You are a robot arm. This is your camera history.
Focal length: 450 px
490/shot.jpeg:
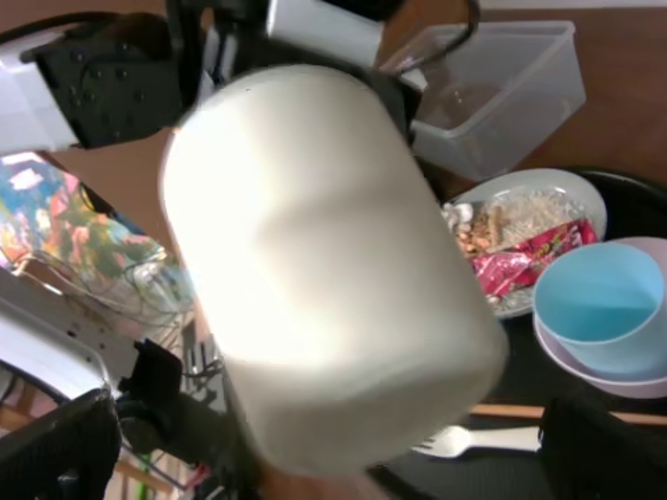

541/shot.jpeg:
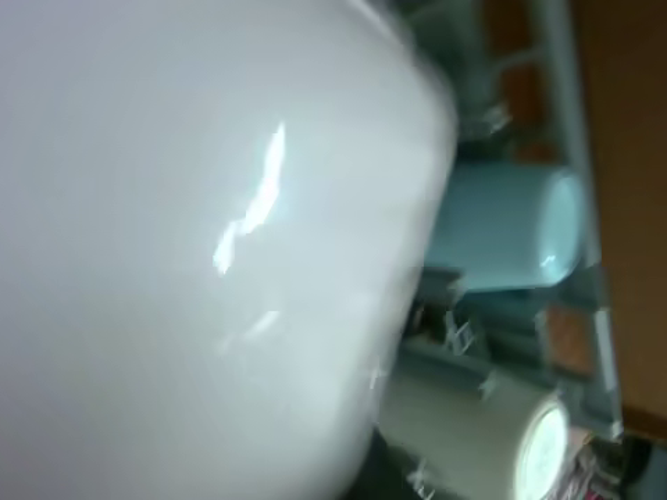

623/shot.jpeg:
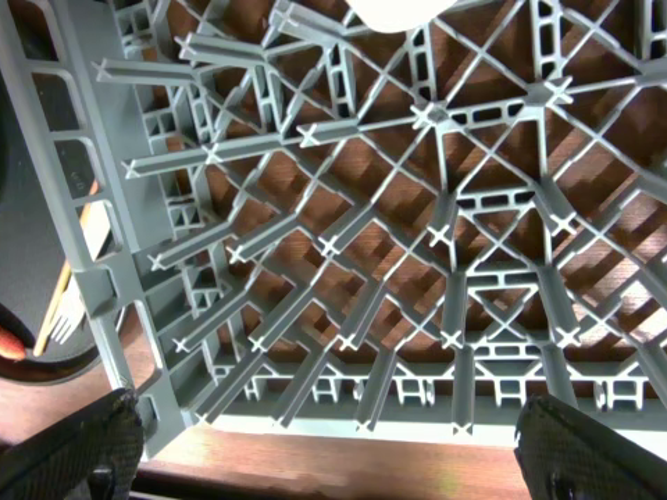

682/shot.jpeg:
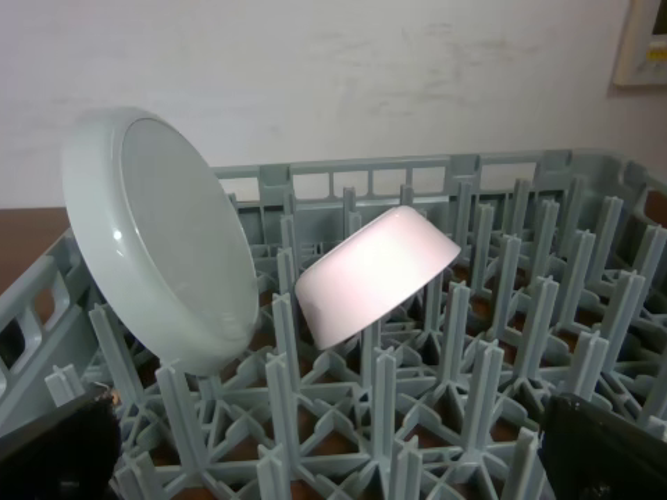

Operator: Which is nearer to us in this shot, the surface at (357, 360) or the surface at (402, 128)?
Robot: the surface at (357, 360)
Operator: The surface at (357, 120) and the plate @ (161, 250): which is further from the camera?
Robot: the surface at (357, 120)
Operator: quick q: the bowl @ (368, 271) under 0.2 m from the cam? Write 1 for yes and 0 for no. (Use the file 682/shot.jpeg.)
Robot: 0
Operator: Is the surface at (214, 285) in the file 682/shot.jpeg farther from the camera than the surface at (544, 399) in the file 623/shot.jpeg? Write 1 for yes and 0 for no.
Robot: 1
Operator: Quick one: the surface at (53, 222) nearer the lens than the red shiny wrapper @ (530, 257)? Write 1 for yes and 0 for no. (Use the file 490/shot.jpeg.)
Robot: 0
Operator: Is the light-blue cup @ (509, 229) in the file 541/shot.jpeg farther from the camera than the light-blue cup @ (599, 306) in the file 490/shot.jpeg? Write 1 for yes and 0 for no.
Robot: 0
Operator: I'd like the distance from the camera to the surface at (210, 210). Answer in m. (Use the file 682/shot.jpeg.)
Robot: 0.327 m
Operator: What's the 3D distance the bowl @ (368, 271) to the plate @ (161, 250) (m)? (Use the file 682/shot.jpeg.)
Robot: 0.116 m
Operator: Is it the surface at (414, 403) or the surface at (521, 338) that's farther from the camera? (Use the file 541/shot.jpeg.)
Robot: the surface at (521, 338)
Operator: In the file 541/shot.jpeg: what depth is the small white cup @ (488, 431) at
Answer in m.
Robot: 0.205 m
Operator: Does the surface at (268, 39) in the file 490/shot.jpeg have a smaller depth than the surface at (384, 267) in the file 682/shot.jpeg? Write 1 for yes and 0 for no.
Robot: 1
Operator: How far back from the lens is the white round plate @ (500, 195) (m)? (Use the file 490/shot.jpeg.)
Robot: 0.506 m
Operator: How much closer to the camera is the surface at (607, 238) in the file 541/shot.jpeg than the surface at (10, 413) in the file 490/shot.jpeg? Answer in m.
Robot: 1.080 m
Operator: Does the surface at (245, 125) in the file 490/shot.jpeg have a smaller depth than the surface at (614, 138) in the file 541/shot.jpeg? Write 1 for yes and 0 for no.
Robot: 1
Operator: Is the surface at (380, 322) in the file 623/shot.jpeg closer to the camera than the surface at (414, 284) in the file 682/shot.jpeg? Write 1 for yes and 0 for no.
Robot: 0
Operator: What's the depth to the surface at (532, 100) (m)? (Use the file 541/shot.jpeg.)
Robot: 0.224 m
